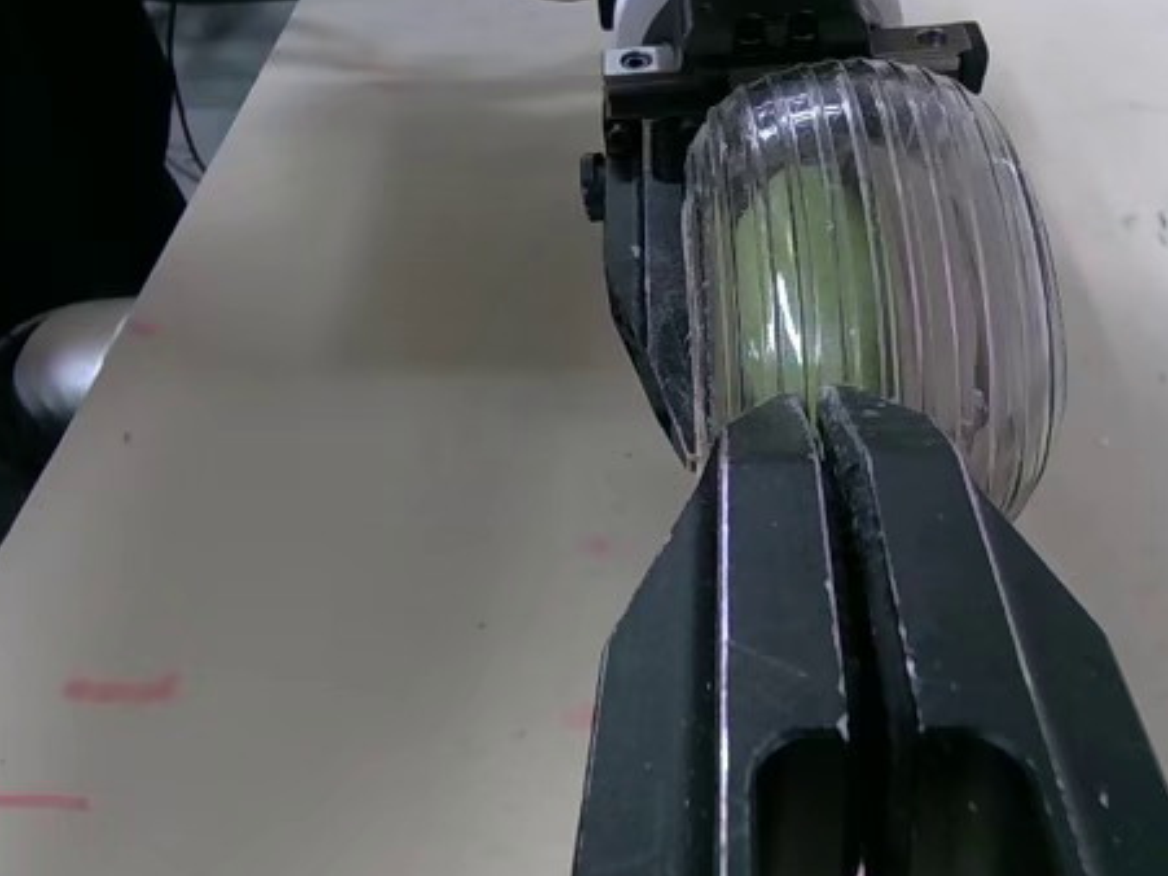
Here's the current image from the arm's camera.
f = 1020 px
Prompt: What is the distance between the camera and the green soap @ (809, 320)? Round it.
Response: Roughly 12 cm.

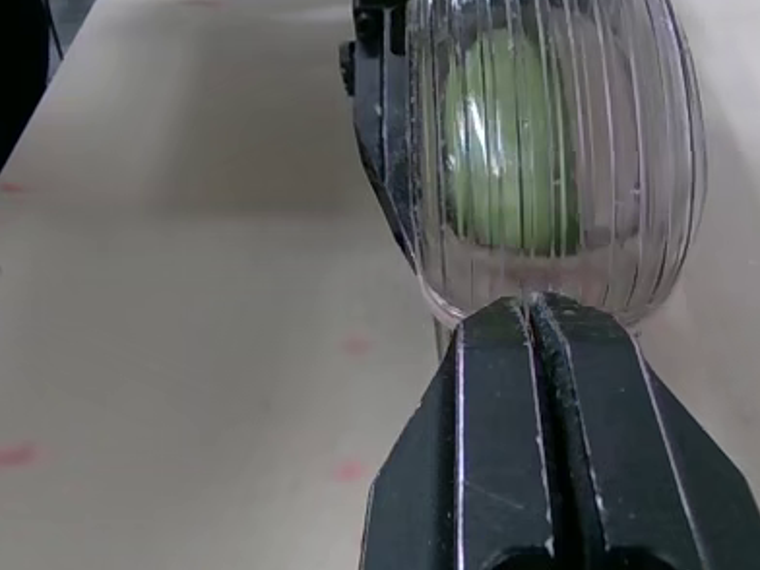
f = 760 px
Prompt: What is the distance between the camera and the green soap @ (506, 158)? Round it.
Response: Roughly 12 cm.

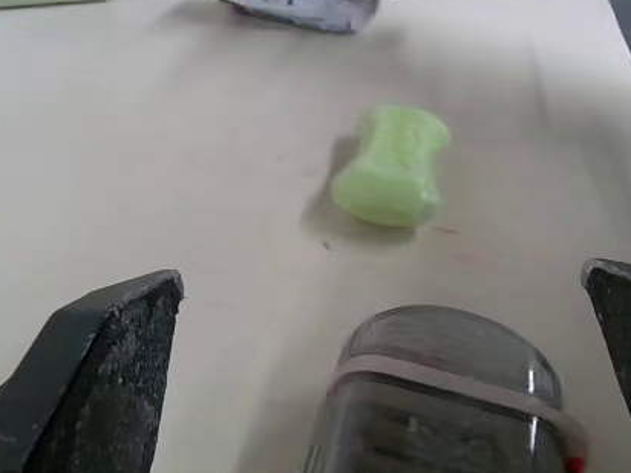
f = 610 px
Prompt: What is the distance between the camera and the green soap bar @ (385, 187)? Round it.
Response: Roughly 26 cm.

